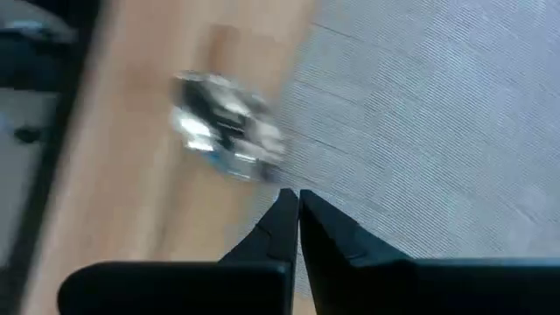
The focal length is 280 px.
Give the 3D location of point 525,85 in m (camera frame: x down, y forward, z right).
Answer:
(-0.033, 0.129, 0.113)

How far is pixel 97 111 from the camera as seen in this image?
15.9cm

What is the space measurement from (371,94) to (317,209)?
77 mm

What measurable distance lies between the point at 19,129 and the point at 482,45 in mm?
252

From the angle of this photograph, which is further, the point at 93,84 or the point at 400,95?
the point at 93,84

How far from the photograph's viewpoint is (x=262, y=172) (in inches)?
5.62

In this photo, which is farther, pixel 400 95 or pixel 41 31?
pixel 41 31

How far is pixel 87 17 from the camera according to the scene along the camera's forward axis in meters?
0.162

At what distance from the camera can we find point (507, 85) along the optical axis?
0.130 m

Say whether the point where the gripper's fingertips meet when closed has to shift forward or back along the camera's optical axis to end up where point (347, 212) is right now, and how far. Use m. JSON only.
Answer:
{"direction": "forward", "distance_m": 0.027}

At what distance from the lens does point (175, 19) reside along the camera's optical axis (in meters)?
0.155

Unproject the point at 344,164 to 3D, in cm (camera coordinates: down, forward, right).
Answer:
(0.3, 13.8, 3.2)

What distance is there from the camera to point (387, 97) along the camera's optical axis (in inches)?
5.39

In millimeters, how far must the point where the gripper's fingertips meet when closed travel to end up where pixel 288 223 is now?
35

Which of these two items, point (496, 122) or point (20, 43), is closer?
point (496, 122)

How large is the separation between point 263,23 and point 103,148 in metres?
0.110

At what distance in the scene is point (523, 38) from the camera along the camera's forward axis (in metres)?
0.130

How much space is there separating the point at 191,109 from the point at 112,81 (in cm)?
6.1

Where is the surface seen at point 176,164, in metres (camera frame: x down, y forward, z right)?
(0.003, 0.150, -0.054)

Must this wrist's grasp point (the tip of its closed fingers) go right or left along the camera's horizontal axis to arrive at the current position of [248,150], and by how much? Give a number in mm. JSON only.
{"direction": "left", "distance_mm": 25}

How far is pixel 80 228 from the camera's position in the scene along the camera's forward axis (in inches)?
6.14

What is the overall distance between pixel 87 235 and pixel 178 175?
0.063 m

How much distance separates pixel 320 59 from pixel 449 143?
73mm

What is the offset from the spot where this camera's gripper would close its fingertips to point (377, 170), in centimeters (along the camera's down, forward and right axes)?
(-1.3, 2.6, 3.7)

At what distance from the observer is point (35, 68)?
0.165m
